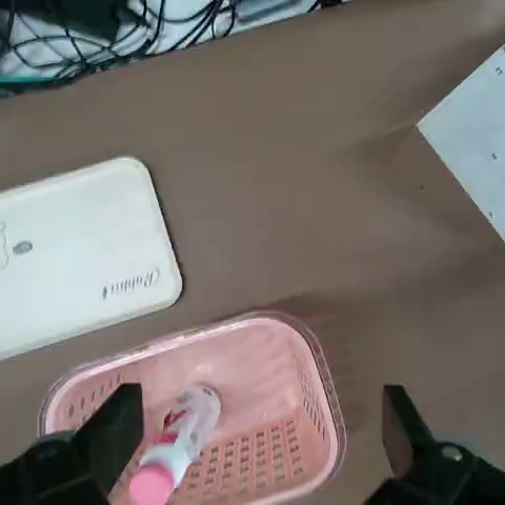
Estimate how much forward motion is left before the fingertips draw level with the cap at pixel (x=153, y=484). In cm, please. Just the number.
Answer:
18.9
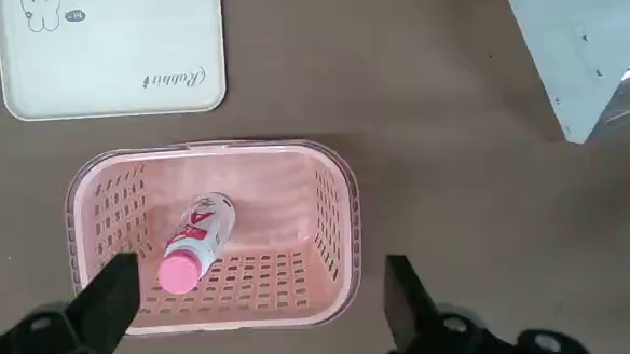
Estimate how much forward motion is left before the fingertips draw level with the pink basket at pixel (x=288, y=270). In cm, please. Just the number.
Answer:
36.6
